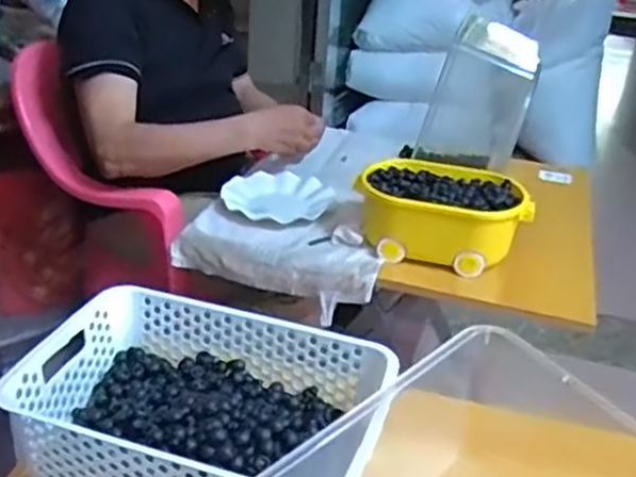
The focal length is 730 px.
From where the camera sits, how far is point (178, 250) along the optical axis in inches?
42.92

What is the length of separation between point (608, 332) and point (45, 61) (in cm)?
140.8

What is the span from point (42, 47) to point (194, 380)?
0.866m

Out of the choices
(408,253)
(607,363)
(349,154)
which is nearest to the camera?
(408,253)

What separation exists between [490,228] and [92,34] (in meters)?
0.757

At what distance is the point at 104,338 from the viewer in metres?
0.736

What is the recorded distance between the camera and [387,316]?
1261 millimetres

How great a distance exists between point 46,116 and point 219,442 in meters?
0.903

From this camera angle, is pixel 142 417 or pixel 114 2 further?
pixel 114 2

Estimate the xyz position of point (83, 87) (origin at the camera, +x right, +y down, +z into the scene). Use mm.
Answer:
(-385, -247, 1183)

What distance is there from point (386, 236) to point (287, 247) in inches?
6.01

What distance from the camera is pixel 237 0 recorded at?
2.572 m

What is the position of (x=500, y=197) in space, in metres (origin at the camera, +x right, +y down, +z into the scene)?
(0.258, -0.058, 1.048)

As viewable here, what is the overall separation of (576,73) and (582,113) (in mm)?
152

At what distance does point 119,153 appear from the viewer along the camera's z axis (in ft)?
3.904

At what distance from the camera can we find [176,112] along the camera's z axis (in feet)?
4.454

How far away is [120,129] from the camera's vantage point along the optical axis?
3.912 ft

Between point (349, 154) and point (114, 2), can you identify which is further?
point (349, 154)

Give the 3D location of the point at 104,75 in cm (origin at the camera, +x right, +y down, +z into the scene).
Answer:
(-35.2, -27.1, 119.4)

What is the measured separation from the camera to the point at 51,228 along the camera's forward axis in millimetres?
1607

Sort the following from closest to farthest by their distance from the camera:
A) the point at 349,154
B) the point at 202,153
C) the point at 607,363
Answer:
the point at 202,153, the point at 349,154, the point at 607,363

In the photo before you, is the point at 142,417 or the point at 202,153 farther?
the point at 202,153

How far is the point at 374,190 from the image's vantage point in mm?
1048
